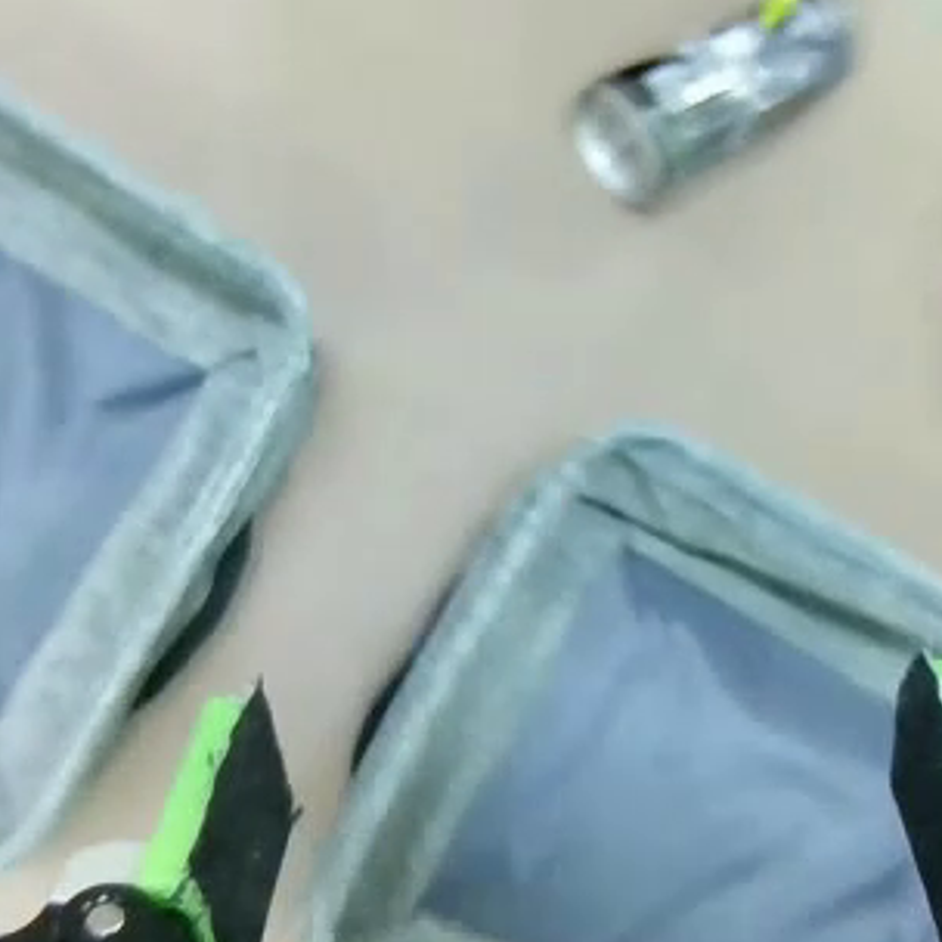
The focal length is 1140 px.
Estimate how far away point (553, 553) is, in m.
0.41
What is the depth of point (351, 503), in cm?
41.7
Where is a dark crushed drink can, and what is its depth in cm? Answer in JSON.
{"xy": [661, 122], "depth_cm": 41.8}
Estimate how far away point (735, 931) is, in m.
0.41
